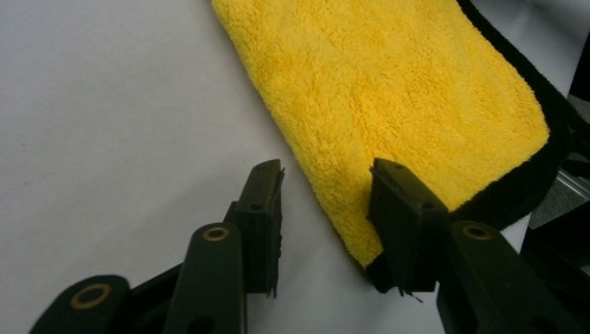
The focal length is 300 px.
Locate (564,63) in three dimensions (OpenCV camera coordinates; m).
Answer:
(0.186, -0.072, 0.208)

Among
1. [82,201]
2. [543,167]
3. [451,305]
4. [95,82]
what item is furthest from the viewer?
[543,167]

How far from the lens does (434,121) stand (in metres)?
0.143

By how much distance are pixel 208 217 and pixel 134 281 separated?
0.031 meters

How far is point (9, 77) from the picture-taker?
12.0 cm

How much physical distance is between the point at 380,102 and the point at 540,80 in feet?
0.398

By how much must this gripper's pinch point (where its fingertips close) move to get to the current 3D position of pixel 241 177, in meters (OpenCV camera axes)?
(-0.031, -0.003, 0.009)

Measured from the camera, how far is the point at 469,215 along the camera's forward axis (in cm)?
12.1

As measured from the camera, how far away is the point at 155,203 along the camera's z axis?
111 mm

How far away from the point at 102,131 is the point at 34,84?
3.5 cm

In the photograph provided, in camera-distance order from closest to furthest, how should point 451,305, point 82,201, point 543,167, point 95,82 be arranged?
point 451,305 < point 82,201 < point 95,82 < point 543,167

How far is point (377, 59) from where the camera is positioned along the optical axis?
0.505 ft

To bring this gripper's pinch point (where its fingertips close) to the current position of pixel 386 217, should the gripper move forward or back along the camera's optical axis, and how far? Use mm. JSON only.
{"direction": "back", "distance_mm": 26}

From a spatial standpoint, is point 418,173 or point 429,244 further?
point 418,173

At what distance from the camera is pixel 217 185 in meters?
0.119

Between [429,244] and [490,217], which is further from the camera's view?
[490,217]

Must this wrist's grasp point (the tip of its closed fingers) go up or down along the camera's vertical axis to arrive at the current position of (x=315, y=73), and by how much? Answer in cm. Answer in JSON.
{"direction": "up", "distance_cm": 5.0}

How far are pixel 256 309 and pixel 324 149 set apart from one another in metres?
0.061

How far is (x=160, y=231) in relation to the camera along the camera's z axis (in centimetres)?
10.7

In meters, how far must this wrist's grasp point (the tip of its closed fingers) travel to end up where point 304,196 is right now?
0.012

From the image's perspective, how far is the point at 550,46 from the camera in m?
0.213

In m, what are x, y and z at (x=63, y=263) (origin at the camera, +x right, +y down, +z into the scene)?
(-0.075, 0.031, 0.097)

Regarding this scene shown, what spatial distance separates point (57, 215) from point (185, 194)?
42 millimetres

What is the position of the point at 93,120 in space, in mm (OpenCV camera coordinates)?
(-80, -19, 120)

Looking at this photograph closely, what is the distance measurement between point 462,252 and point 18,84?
0.163m

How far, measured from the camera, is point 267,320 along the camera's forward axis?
10.3 centimetres

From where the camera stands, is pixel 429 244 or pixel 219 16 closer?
pixel 429 244
